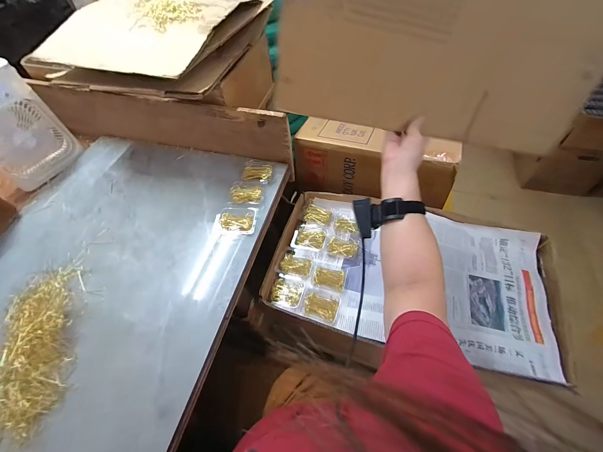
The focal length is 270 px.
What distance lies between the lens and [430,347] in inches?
10.74

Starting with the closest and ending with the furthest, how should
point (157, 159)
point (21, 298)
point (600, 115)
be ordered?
point (21, 298) < point (157, 159) < point (600, 115)

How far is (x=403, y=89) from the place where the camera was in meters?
0.490

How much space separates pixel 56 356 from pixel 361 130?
87.6 cm

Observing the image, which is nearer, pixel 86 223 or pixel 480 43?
pixel 480 43

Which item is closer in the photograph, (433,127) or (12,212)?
(433,127)

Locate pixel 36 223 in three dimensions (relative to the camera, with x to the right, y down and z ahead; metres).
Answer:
(-0.644, -0.005, 0.647)

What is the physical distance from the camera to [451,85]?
46.5cm

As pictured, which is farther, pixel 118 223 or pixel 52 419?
pixel 118 223

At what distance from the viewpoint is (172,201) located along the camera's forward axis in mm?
670

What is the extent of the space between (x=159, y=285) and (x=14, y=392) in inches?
9.84

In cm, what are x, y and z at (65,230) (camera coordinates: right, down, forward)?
(-56.1, 1.2, 63.2)

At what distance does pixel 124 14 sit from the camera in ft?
2.067

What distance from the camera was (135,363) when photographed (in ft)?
1.487

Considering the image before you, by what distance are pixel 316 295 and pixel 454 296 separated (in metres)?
0.294

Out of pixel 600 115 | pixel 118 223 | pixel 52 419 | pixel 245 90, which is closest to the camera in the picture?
pixel 52 419

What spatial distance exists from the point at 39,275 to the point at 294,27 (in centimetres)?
69.5

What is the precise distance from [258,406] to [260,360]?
0.091 metres

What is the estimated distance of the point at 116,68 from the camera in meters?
0.529

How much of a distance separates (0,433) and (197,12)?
0.862 metres

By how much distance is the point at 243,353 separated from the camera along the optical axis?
2.058 ft

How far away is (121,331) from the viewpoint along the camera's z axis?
1.601 feet

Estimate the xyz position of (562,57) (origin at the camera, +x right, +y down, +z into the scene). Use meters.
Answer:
(0.484, -0.312, 0.492)
